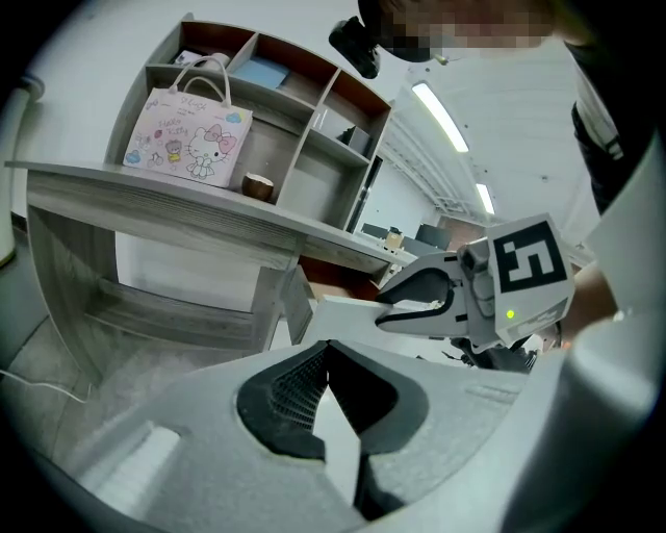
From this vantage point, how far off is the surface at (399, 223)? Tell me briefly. Roughly 160.2 in.
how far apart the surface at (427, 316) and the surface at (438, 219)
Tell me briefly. The distance is about 233.8 in.
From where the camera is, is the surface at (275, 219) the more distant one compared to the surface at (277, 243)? Nope.
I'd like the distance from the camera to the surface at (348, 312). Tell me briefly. That's 6.3 in.
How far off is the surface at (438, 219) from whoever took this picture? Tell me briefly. Looks like 181.3 in.
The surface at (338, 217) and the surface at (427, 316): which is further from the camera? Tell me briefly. The farther one is the surface at (338, 217).
